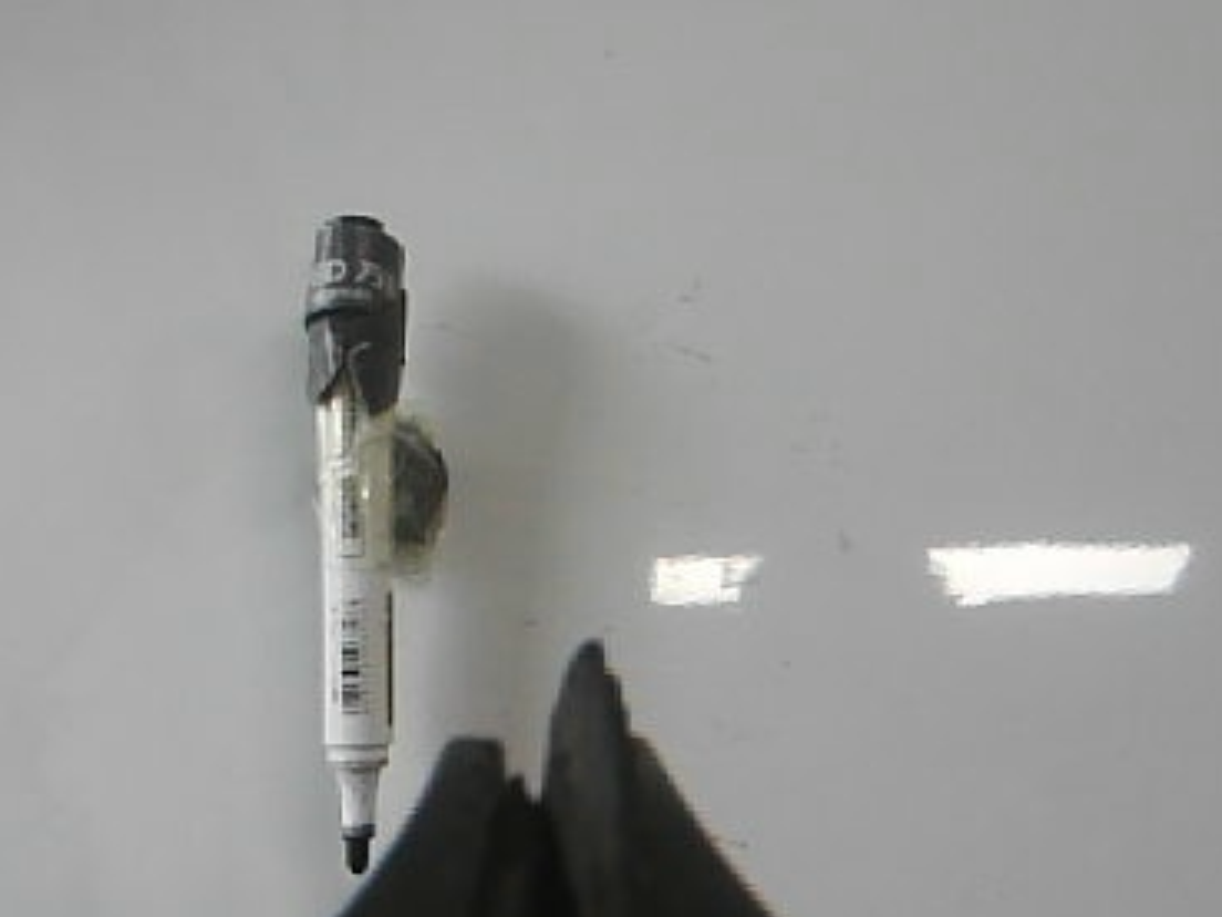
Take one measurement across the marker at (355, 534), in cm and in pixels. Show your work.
Real size ≈ 14.0 cm
Edge pixels: (355, 217), (355, 872)
Size in pixels = 872 − 217 = 655 px
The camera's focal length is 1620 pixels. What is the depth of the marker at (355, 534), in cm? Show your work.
Distance = focal length × real size ÷ size in pixels = 1620 × 14.0 ÷ 655 = 34.6 cm
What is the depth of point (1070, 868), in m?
0.356
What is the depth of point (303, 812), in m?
0.361
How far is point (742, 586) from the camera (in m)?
0.366
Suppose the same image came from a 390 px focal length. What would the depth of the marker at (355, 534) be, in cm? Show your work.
Distance = focal length × real size ÷ size in pixels = 390 × 14.0 ÷ 655 = 8.3 cm
